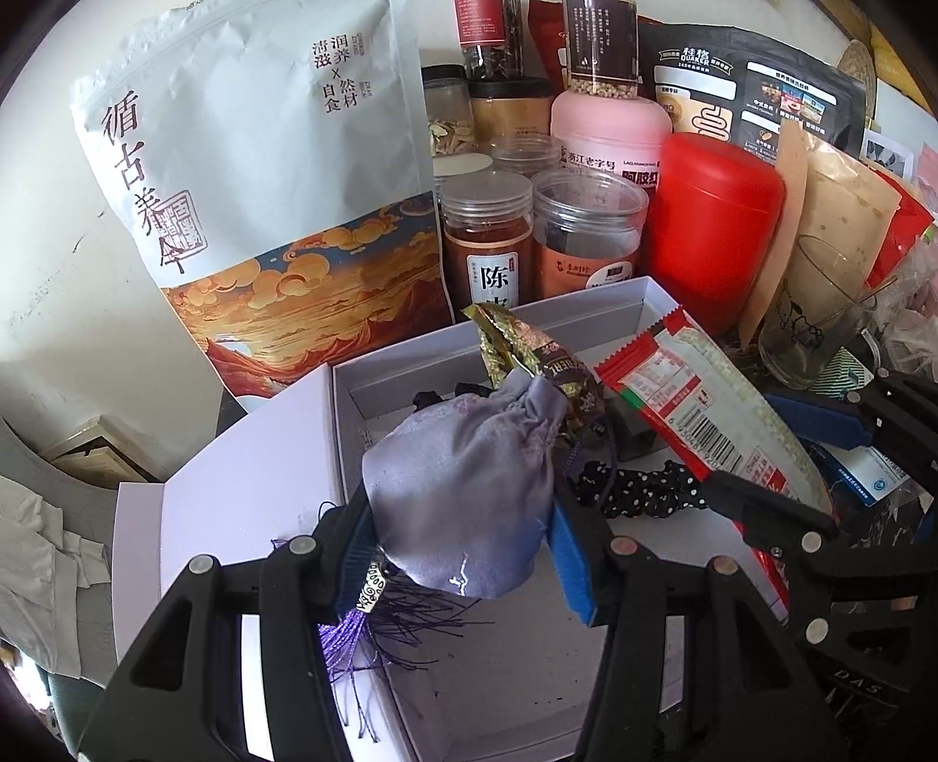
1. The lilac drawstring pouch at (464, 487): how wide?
Approx. 2.3 inches.
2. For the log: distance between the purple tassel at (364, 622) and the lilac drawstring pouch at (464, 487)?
Approx. 3.1 inches.
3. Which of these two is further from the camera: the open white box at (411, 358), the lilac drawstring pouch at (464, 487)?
The open white box.
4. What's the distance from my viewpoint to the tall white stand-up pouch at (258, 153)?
Approx. 4.8 inches.
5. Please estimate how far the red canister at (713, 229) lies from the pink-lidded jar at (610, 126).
Approx. 4.2 inches.
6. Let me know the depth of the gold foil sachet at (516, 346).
Approx. 7.5 inches.
